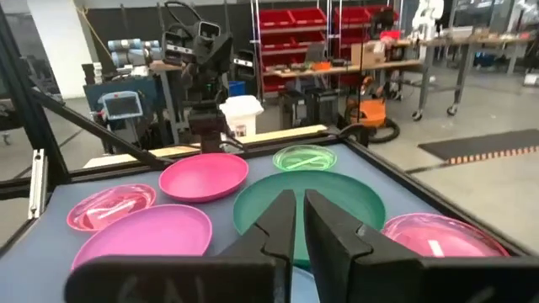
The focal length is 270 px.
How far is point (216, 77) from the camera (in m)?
0.561
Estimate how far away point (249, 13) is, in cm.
343.7
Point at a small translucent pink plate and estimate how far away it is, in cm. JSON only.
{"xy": [124, 199], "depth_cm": 53.6}
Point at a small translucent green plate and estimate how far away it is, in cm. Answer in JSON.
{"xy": [298, 156], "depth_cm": 65.5}
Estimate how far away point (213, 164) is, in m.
0.633
